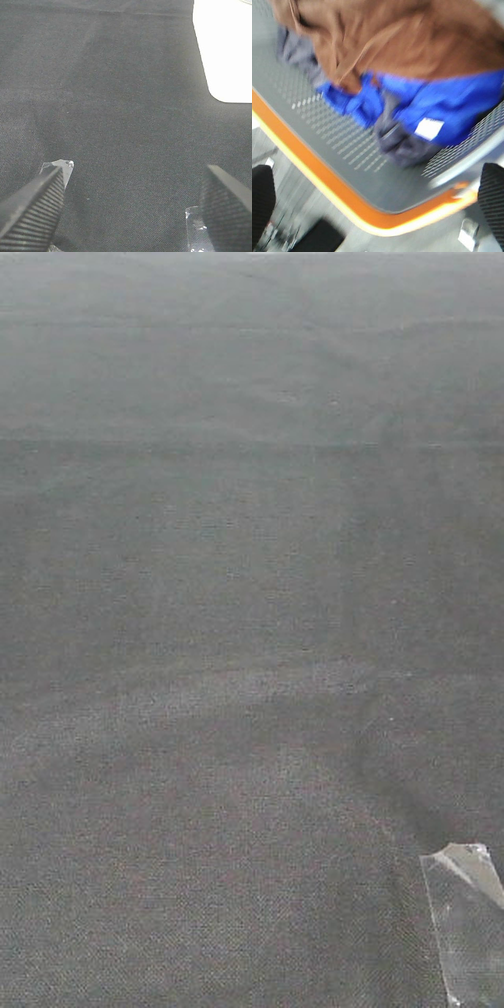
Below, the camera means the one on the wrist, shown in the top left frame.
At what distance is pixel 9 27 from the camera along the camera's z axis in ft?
1.780

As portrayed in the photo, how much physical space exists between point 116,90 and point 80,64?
75mm

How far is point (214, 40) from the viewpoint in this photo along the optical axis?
1.747 ft

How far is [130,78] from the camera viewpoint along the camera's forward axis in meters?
0.480

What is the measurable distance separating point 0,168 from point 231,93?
0.331 meters

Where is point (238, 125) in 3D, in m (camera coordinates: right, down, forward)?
(0.153, -0.001, 0.434)

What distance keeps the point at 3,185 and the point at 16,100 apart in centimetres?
12.9

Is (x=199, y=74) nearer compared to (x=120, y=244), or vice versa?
(x=120, y=244)

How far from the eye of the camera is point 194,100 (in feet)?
1.502

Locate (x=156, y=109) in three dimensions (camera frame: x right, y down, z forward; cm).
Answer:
(4.2, -2.2, 44.7)

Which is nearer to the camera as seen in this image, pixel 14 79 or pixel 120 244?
pixel 120 244

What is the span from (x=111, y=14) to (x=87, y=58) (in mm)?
113

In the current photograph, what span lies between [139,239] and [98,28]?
0.355m

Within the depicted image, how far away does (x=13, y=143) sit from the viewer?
415mm

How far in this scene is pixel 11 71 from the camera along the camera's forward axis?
0.486 metres

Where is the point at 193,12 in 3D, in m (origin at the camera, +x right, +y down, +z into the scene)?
(0.122, -0.205, 0.578)

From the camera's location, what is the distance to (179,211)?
0.365 m

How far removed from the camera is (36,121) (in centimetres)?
43.5

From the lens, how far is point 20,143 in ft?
1.364

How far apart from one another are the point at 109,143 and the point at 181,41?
0.228 m
